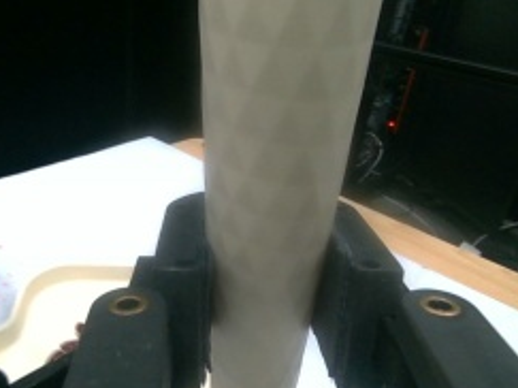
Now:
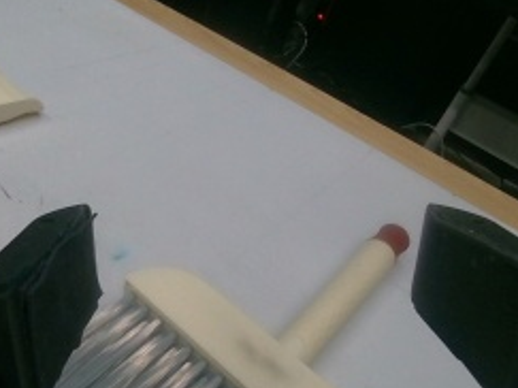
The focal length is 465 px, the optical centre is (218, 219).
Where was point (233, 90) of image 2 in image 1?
hidden
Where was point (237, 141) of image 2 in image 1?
hidden
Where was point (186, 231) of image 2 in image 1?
out of view
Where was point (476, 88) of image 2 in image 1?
out of view
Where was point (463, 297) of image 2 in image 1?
on the gripper
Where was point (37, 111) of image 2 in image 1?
hidden
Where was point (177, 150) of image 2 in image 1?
hidden
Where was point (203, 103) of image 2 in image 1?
hidden
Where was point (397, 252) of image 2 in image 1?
out of view
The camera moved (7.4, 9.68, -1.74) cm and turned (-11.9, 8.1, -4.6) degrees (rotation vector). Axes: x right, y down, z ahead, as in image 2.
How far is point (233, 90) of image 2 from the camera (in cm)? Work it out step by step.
Same point in image 1: hidden, so can't triangulate
Estimated depth ≈ 44.8 cm
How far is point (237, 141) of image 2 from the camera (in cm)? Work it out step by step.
Same point in image 1: hidden, so can't triangulate
Estimated depth ≈ 38.1 cm
